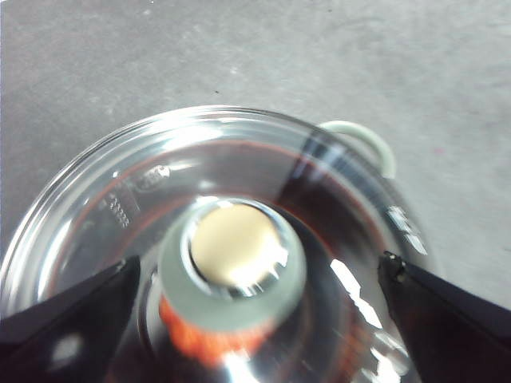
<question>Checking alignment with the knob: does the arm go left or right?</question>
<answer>left</answer>
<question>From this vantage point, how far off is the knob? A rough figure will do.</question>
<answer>160 mm</answer>
